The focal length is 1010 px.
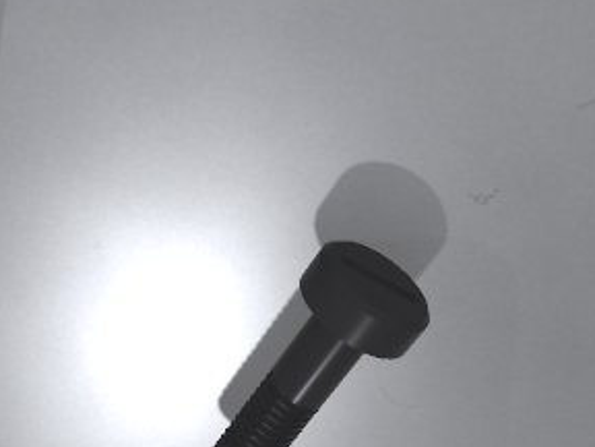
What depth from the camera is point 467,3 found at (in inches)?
5.43

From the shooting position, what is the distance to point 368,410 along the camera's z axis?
0.170 m

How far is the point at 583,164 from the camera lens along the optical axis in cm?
14.8

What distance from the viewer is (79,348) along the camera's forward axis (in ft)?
0.546

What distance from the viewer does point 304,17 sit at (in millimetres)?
140

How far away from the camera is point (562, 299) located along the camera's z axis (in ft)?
0.520

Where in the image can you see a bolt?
(321, 354)

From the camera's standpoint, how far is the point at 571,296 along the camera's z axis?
0.158m
